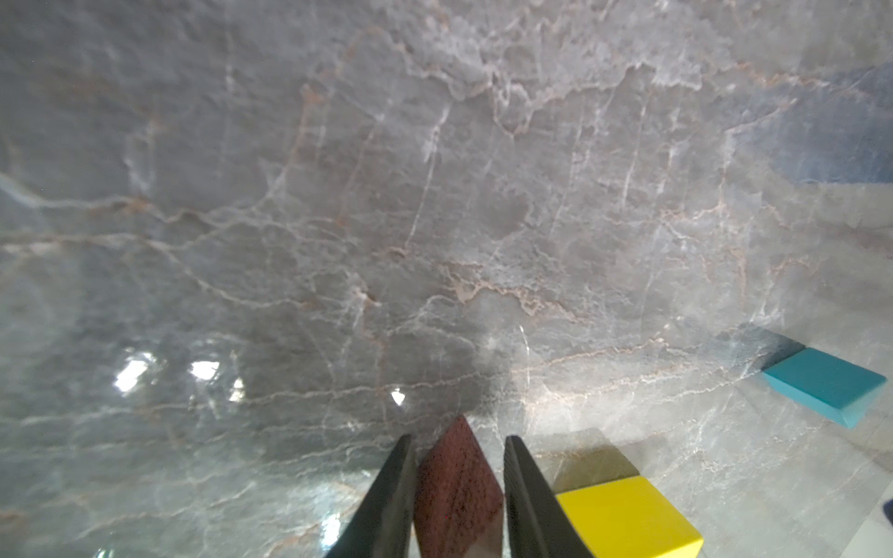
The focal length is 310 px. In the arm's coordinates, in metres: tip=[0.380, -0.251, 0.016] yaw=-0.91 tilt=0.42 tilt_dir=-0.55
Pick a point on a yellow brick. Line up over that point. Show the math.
Yellow brick: pixel (628, 521)
Spot straight below the gripper: (454, 453)
Error right in the image ~ 0.065 m
Error up in the image ~ -0.042 m
Image right, in the arm's axes = (cos(yaw), sin(yaw)) = (cos(-0.91), sin(-0.91)) = (0.614, -0.790)
Image up, in the arm's axes = (-sin(yaw), cos(yaw)) = (0.790, 0.614)
Move = error right * image right + error up * image up = 0.065 * (0.614, -0.790) + (-0.042) * (0.790, 0.614) = (0.007, -0.077) m
Goal = tip + move = (0.380, -0.251) + (0.007, -0.077) = (0.387, -0.328) m
Length of the move = sqrt(0.007**2 + (-0.077)**2) = 0.077 m
Lined up already (within 0.02 m)? 0.077 >= 0.02, so no
